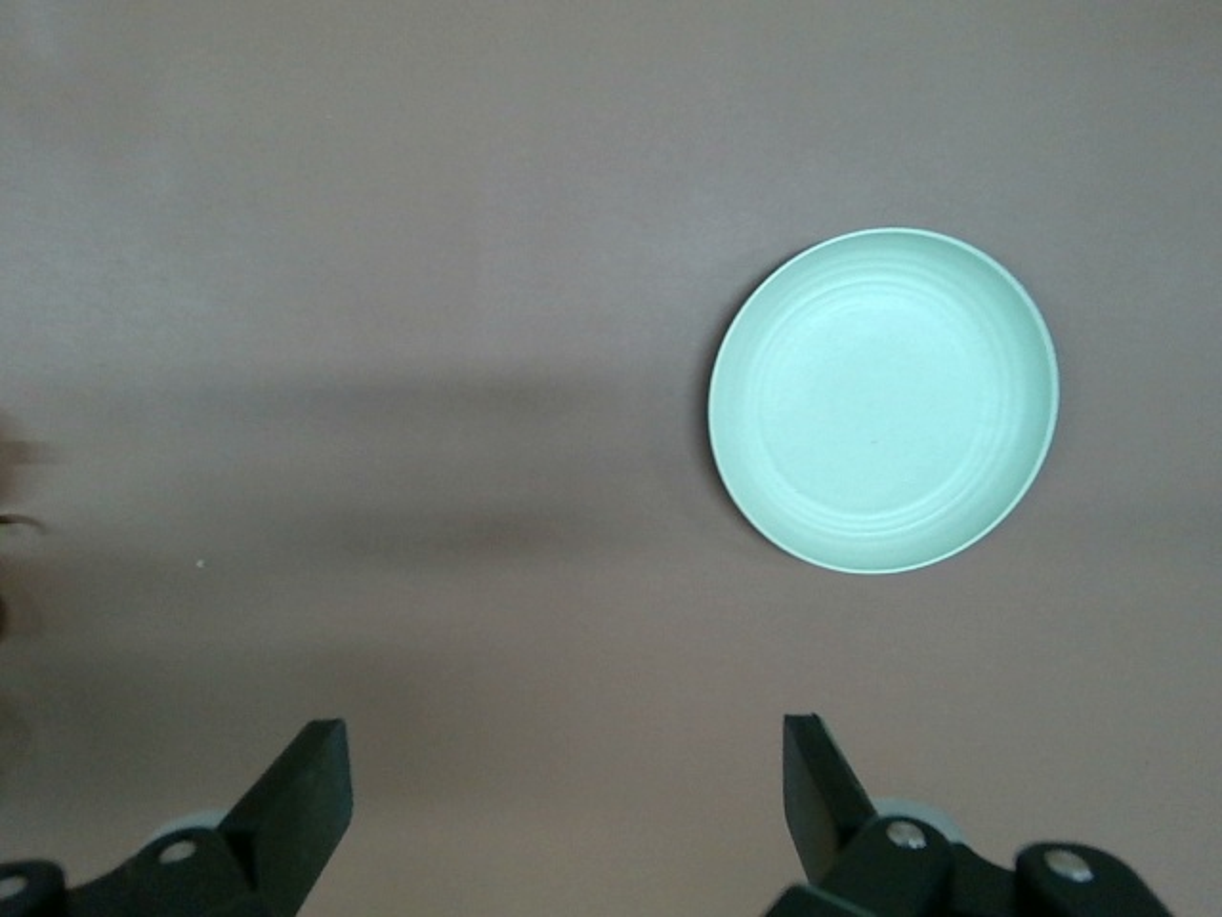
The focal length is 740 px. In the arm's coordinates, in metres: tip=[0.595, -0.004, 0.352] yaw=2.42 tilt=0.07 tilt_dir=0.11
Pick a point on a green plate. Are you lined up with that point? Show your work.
Green plate: pixel (884, 386)
Spot straight below the gripper: (618, 462)
Error right in the picture: about 0.181 m
Error up in the picture: about 0.050 m
Picture right, in the arm's axes = (cos(yaw), sin(yaw)) = (cos(2.42), sin(2.42)) = (-0.751, 0.661)
Picture up, in the arm's axes = (-sin(yaw), cos(yaw)) = (-0.661, -0.751)
Move = error right * picture right + error up * picture up = 0.181 * (-0.751, 0.661) + 0.050 * (-0.661, -0.751) = (-0.169, 0.082) m
New position = tip + move = (0.595, -0.004) + (-0.169, 0.082) = (0.426, 0.078) m
Distance to move = sqrt((-0.169)^2 + 0.082^2) = 0.188 m
Lined up (within 0.02 m)? 0.188 >= 0.02, so no
